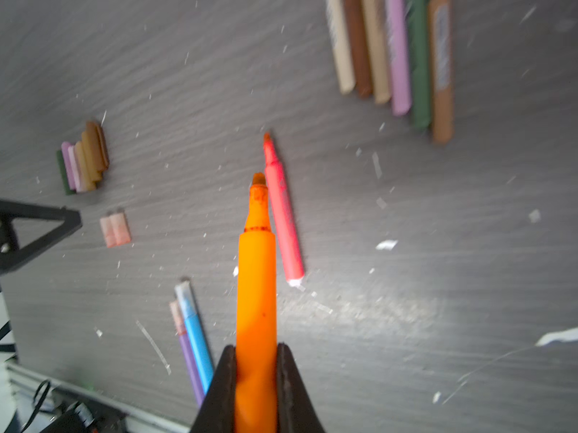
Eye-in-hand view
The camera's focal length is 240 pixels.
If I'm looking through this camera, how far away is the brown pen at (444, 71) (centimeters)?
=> 16.3 centimeters
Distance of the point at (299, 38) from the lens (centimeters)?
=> 19.6 centimeters
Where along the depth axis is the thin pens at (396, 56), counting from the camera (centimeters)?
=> 16.7 centimeters
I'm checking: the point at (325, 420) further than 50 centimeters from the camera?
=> Nope
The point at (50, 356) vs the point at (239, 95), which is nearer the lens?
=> The point at (239, 95)
